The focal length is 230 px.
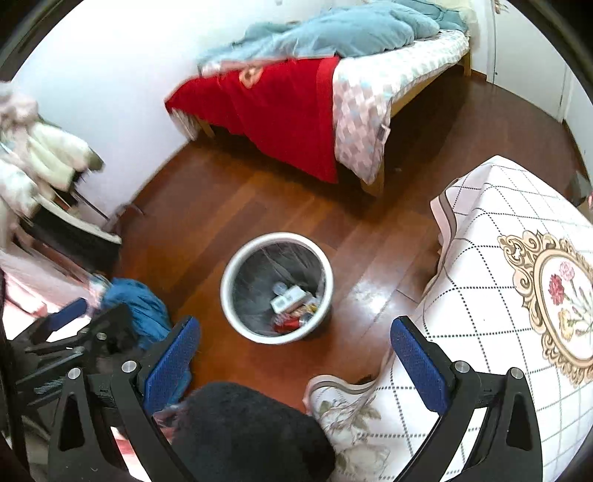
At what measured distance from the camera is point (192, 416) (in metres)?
0.182

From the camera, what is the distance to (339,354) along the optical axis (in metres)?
0.615

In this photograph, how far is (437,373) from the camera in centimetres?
6.2

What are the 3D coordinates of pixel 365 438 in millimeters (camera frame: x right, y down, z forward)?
(75, 197, 172)

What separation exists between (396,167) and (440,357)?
3.223 feet

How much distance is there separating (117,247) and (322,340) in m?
0.875

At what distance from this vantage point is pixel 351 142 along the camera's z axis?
58.1 cm

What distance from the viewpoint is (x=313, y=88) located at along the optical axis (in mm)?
545

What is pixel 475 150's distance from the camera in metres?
0.797

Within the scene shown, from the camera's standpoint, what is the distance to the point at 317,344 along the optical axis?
0.648 metres

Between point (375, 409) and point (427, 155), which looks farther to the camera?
point (427, 155)

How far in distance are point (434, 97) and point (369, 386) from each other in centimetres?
170.2

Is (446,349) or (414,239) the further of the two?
(414,239)

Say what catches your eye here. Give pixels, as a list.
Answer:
- white checked cloth-covered table (510, 281)

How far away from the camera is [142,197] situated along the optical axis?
143.9 centimetres

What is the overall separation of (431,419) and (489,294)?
160 mm

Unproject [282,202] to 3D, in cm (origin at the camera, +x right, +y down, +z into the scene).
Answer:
(-5.0, -21.1, 95.7)

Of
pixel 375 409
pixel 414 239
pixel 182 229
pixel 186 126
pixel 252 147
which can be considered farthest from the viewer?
pixel 186 126
